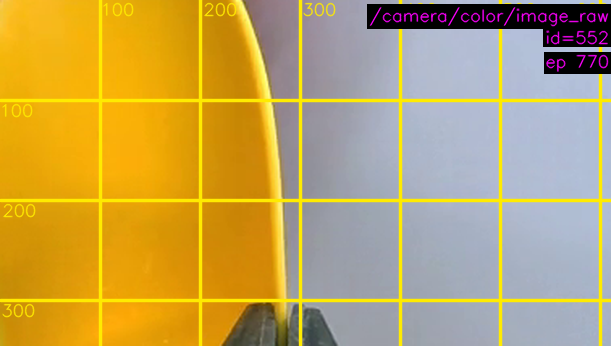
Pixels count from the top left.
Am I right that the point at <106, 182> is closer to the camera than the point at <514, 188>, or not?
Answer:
yes
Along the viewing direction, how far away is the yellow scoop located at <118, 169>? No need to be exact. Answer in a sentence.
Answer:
Looking through the camera, the yellow scoop located at <118, 169> is about 15 centimeters away.
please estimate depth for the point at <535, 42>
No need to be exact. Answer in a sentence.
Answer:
The point at <535, 42> appears at a camera distance of 54 centimeters.
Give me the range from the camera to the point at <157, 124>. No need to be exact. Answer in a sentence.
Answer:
By my estimate, the point at <157, 124> is 15 centimeters from the camera.
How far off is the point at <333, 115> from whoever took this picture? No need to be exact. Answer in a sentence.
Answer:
From the lens, the point at <333, 115> is about 67 centimeters away.
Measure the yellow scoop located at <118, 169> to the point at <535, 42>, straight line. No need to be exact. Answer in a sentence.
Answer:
The distance of the yellow scoop located at <118, 169> from the point at <535, 42> is about 46 centimeters.
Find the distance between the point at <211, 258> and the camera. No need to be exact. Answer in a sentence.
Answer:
By my estimate, the point at <211, 258> is 15 centimeters from the camera.
